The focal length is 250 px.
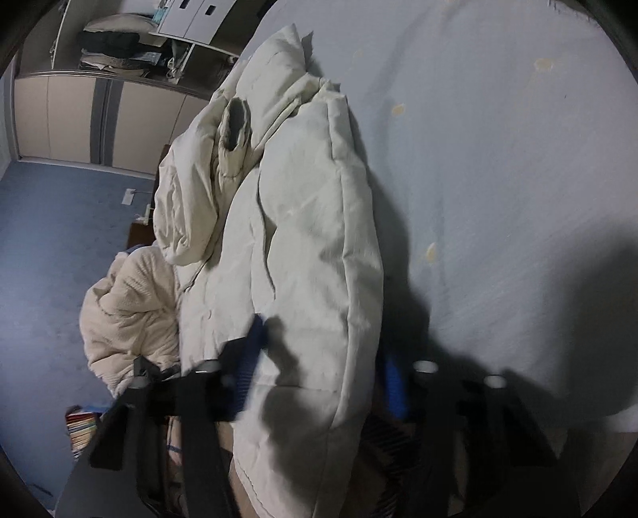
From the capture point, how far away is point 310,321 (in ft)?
0.34

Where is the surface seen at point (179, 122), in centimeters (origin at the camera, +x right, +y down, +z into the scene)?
(-104.1, -104.5, 142.5)

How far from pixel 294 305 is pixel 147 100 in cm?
197.4

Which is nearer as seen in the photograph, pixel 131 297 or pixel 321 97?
pixel 321 97

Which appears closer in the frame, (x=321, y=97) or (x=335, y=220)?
(x=335, y=220)

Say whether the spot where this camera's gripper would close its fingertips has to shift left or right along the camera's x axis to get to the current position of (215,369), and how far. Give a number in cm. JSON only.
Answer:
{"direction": "left", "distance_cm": 3.8}

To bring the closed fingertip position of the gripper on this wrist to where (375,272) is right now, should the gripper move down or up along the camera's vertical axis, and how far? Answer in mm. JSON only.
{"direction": "up", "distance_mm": 31}

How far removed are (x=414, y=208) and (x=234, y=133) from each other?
0.25m

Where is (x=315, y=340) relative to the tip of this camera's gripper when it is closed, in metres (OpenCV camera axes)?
(-0.002, -0.003, -0.031)

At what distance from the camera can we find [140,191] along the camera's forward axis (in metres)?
1.72

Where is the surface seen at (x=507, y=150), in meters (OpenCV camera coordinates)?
(0.092, -0.053, 0.083)

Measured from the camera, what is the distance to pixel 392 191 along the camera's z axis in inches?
5.55

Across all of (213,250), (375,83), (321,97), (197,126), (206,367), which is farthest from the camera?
(213,250)

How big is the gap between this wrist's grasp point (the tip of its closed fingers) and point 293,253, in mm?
43

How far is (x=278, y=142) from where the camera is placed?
205 millimetres

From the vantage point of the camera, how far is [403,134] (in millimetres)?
139

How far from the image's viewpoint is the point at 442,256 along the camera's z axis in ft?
0.36

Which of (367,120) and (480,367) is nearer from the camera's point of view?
(480,367)

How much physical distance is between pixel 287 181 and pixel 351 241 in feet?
0.26

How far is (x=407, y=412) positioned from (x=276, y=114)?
27.5 cm

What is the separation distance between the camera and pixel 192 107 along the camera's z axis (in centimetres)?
135.3

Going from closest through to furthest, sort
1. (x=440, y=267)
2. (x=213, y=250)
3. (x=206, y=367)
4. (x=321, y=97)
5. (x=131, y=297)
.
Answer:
(x=206, y=367), (x=440, y=267), (x=321, y=97), (x=213, y=250), (x=131, y=297)

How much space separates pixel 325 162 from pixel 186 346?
47.1cm

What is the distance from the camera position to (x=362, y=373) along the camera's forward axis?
3.36 inches

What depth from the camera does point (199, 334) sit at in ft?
1.19

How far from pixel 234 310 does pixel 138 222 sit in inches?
76.52

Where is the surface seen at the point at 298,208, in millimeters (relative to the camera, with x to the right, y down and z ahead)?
(-12, -33, 155)
